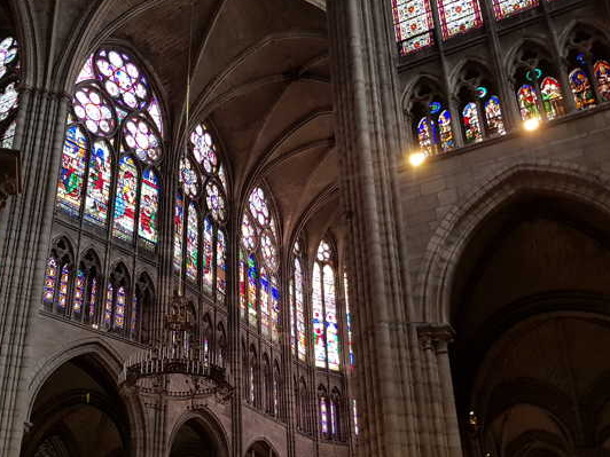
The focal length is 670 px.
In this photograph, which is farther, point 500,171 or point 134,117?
point 134,117

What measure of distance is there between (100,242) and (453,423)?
476 inches

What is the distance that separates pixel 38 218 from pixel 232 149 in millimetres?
11615

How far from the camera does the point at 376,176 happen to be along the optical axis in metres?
12.0

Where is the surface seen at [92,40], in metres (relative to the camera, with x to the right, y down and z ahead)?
(-6.19, -5.46, 19.42)

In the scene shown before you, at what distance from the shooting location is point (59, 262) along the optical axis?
17370 mm

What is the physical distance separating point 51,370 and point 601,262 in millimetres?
12597

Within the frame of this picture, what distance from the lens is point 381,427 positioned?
9877mm

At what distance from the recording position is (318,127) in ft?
88.7

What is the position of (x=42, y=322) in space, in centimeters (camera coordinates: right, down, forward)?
(-652, 233, 1612)

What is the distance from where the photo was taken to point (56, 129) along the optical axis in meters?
17.3

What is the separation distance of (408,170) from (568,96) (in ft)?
9.29

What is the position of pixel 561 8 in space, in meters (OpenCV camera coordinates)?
(4.54, -3.91, 12.74)

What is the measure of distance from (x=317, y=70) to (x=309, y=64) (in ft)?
1.24

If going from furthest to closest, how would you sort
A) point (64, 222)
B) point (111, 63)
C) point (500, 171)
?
point (111, 63), point (64, 222), point (500, 171)

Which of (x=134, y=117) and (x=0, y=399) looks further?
(x=134, y=117)

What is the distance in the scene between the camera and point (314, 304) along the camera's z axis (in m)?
30.1

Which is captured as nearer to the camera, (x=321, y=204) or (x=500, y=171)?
(x=500, y=171)

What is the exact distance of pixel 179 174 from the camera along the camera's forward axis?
22546 mm

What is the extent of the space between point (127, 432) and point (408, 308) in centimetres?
1230

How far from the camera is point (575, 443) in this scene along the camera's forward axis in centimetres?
1822

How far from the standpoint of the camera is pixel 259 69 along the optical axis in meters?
24.2

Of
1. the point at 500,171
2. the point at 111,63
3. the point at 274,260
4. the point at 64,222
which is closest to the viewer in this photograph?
the point at 500,171
